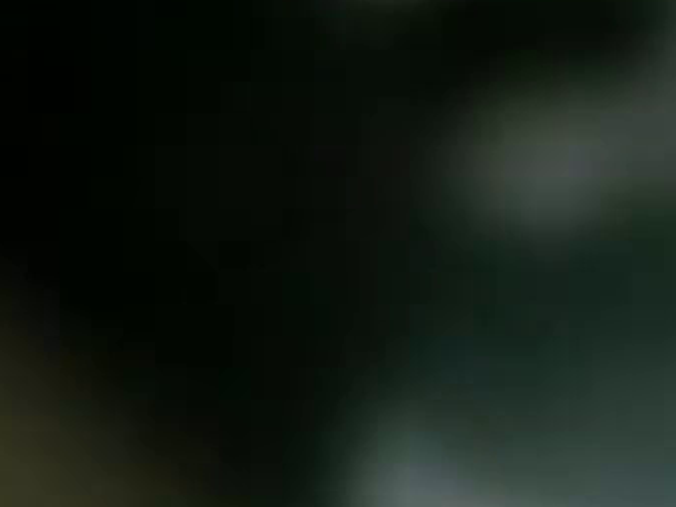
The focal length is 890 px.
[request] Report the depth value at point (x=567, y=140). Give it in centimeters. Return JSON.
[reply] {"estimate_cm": 16.1}
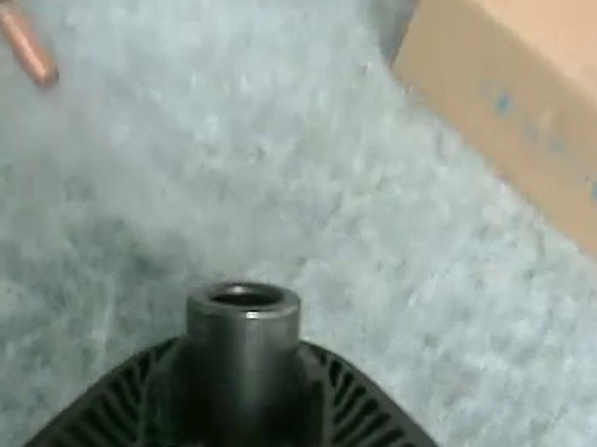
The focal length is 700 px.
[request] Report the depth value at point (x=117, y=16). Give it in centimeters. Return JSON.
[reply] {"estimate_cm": 26.4}
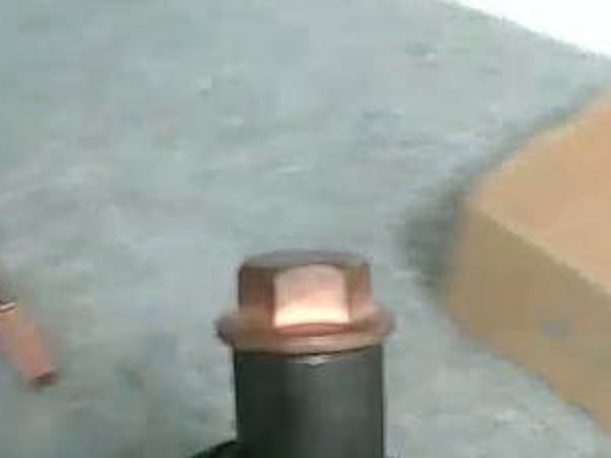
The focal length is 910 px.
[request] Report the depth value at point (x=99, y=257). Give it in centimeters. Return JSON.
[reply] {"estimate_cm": 32.7}
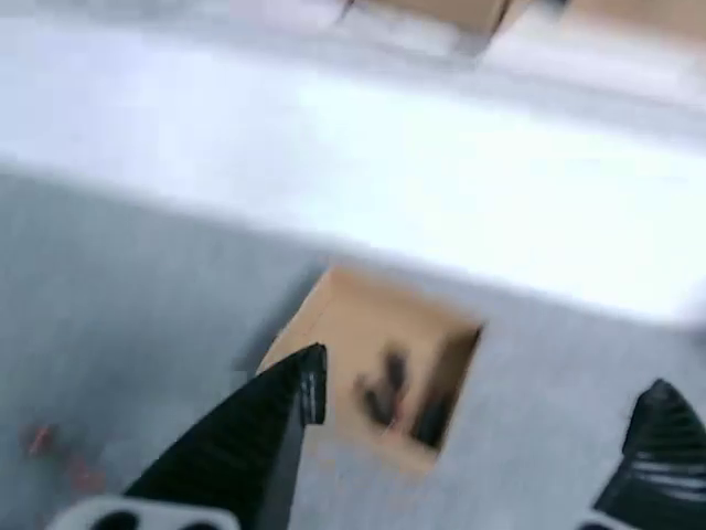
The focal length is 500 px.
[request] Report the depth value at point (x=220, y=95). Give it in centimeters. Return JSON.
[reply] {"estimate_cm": 48.1}
